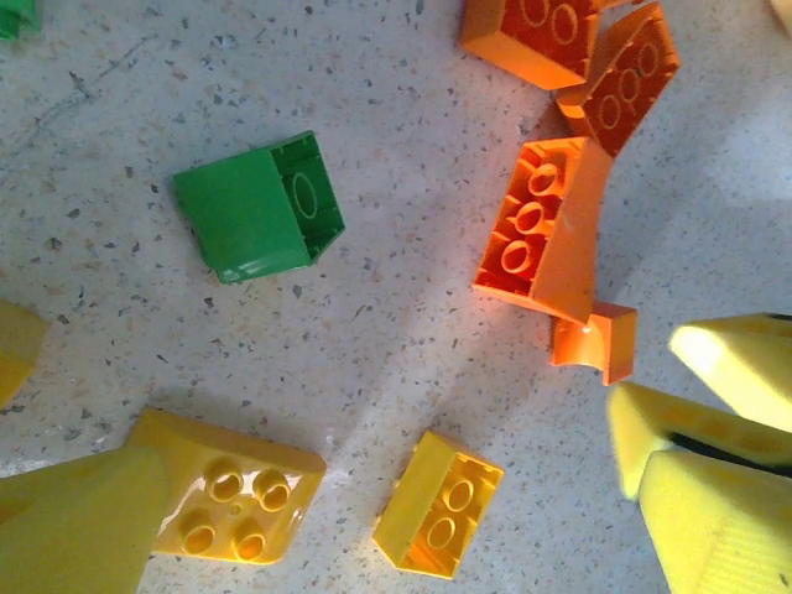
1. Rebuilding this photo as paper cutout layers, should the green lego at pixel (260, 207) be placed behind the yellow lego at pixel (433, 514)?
No.
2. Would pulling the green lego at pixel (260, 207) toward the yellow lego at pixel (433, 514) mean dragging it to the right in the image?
Yes.
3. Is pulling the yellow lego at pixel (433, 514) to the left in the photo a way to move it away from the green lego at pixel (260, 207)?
No.
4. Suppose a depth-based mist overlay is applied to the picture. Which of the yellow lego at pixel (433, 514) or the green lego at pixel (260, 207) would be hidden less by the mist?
The green lego.
